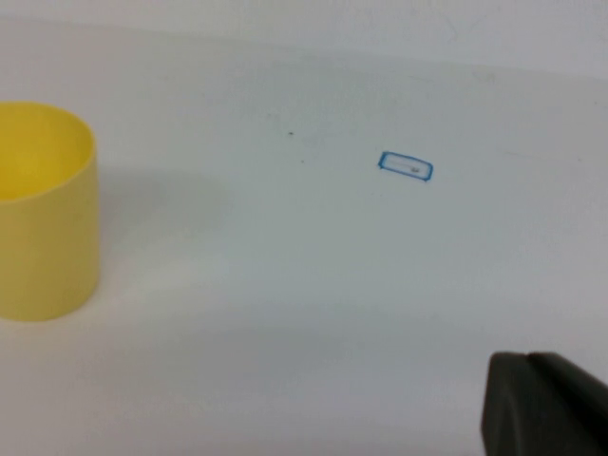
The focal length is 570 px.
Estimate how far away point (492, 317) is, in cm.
32.5
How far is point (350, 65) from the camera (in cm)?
52.6
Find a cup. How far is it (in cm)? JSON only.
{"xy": [42, 214], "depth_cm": 23.8}
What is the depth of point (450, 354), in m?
0.30
